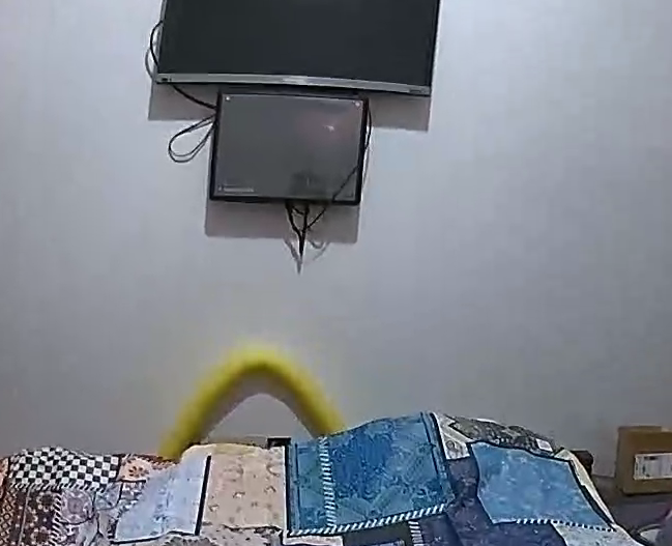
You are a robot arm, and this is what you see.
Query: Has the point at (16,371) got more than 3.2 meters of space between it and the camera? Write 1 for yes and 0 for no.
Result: 0
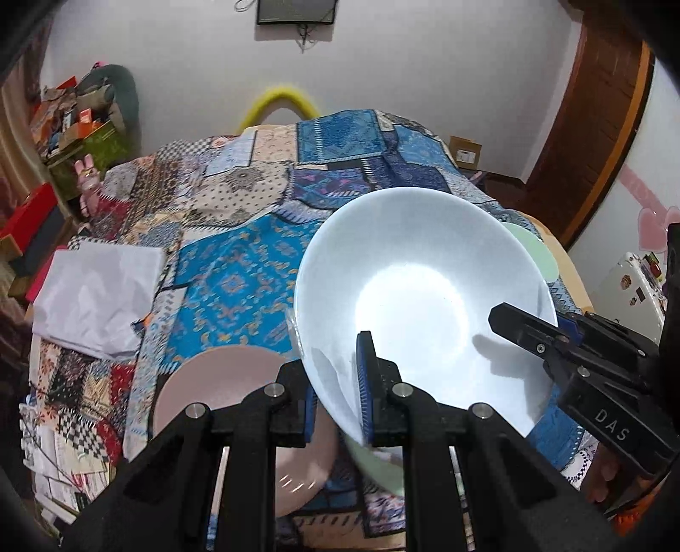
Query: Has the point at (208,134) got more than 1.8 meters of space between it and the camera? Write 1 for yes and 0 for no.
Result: 0
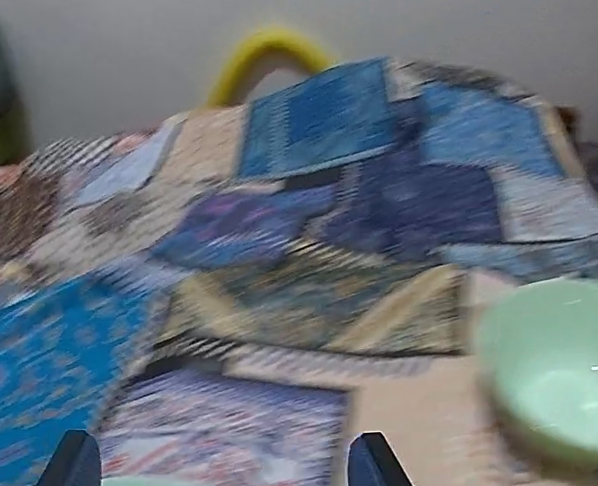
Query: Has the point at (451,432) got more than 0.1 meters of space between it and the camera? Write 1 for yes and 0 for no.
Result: 1
